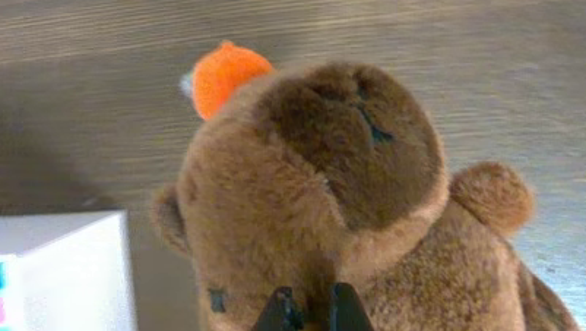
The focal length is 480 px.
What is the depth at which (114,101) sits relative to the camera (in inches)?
12.15

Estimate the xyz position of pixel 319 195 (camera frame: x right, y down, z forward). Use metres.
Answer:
(0.006, 0.006, 0.104)

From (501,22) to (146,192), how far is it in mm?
244

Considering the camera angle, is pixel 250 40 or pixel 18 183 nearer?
pixel 250 40

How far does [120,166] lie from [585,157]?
28.7 cm

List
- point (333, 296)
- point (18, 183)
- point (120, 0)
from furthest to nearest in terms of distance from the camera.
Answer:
point (18, 183), point (120, 0), point (333, 296)

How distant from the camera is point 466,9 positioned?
27.2 centimetres

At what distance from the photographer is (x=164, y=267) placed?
0.318 meters

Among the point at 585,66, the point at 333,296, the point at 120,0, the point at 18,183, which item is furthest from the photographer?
the point at 18,183

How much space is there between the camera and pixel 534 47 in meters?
0.269

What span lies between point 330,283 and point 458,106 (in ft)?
0.682

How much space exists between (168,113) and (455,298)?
0.229m

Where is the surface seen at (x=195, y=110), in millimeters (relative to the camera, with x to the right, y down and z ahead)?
(-62, -35, 301)

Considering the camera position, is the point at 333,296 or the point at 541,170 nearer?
the point at 333,296

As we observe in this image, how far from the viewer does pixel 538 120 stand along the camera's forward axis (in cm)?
27.4

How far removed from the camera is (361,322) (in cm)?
7.7

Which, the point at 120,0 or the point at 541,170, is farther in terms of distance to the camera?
the point at 120,0

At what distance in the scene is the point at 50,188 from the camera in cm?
32.2

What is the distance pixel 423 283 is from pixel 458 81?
0.187 m

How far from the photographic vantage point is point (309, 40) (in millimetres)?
286

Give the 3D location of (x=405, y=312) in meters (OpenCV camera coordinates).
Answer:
(0.028, 0.036, 0.119)

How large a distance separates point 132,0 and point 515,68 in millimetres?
240

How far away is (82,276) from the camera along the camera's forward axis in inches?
10.69
